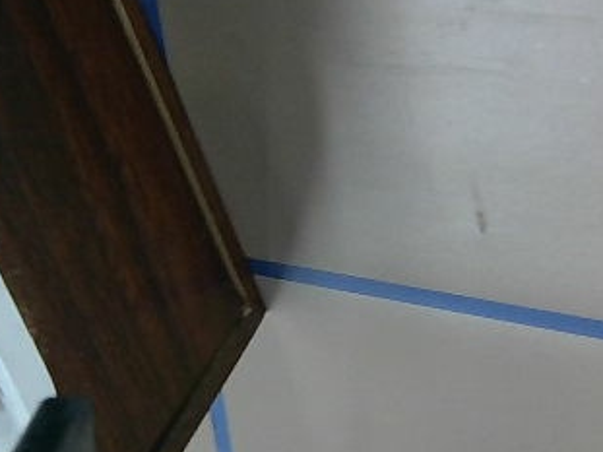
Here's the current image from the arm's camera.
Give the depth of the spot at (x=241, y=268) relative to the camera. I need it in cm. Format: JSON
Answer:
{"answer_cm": 41.1}
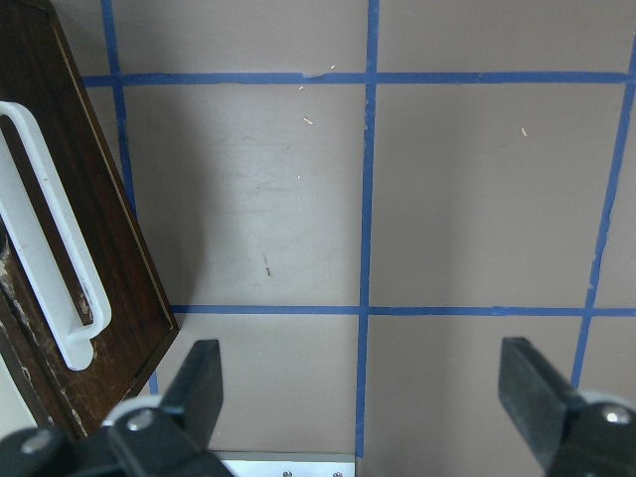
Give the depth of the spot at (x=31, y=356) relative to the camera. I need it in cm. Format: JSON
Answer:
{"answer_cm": 29.0}
